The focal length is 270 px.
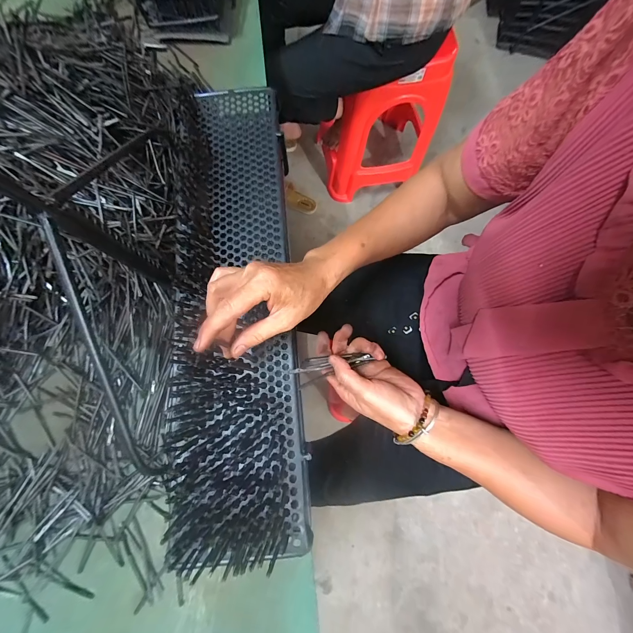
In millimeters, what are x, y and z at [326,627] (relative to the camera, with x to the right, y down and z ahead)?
(29, 945, 809)

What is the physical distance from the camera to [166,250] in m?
0.392

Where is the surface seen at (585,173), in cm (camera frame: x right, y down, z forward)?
(18.0, -9.6, 17.9)

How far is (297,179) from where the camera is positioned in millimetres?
1147

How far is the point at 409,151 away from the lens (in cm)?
122.3

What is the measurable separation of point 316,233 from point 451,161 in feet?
2.955

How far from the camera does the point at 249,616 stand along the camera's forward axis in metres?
0.324

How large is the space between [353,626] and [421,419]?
1.017 m

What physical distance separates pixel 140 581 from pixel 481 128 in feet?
2.075

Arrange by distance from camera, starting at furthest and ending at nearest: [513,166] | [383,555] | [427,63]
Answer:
[383,555] > [427,63] > [513,166]

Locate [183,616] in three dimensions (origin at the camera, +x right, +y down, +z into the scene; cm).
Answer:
(-15.9, 35.7, 31.7)

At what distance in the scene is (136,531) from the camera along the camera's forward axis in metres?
0.341

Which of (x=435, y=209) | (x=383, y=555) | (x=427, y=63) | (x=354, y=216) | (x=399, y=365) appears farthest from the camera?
(x=354, y=216)

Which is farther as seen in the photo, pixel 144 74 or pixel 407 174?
pixel 407 174

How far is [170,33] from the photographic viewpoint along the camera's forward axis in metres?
0.523

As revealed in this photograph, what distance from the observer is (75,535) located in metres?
0.339

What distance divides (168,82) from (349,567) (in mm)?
1340

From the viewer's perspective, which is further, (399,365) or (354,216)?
(354,216)

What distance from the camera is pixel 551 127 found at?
0.196 meters

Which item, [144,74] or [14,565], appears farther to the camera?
[144,74]

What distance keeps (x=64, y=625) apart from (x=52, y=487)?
0.154m

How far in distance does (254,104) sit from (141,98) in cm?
21.2

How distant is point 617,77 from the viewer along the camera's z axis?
158 millimetres
